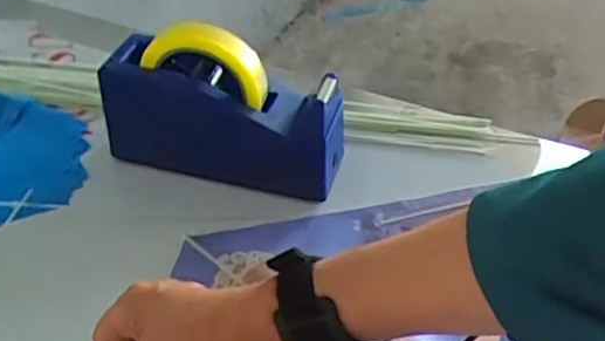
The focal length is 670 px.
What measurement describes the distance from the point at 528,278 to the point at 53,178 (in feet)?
1.468

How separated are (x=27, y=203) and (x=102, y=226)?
0.062 meters

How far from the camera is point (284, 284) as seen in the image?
13.51 inches

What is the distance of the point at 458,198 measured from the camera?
0.577 m

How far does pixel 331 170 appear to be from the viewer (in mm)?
567

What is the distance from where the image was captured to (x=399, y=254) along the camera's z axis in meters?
0.321

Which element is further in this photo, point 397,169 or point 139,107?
point 397,169

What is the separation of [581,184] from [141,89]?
381mm

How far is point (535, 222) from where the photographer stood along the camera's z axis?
0.279 meters

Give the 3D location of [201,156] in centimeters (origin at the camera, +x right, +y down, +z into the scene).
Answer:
(-8.7, -1.2, 58.3)

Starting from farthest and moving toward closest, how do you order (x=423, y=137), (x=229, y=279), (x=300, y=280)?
(x=423, y=137) → (x=229, y=279) → (x=300, y=280)

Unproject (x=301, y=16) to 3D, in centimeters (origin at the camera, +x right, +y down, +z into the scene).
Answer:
(-0.3, -38.4, 167.9)

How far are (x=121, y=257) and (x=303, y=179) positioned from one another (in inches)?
6.34

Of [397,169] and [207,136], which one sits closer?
[207,136]

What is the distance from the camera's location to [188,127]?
0.564 meters

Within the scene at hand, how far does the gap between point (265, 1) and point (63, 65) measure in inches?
33.86

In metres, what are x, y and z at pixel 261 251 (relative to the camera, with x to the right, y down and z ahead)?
(-0.032, 0.063, 0.522)

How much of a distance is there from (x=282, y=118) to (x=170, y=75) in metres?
0.096

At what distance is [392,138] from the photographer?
25.24 inches

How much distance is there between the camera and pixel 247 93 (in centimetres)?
54.3

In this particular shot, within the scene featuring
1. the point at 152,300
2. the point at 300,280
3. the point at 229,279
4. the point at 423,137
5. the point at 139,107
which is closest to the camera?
the point at 300,280

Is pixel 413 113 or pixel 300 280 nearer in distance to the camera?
pixel 300 280

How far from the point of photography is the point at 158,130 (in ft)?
1.888
